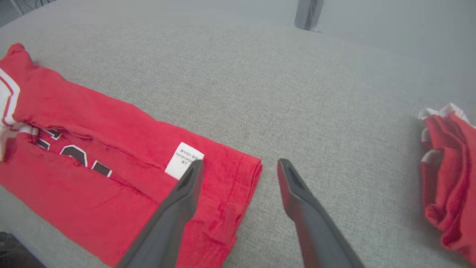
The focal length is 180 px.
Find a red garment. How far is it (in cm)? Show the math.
Location: (98, 202)
Endpoints: (74, 241), (137, 109)
Apparent size = sqrt((137 - 74)^2 + (241 - 109)^2) = 146 px
Real size ≈ 13.4 cm
Depth = focal length * real size / apparent size = 180 * 13.4 / 146 = 16.5 cm
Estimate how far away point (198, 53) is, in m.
0.286
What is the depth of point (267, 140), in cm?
19.6
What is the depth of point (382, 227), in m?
0.152
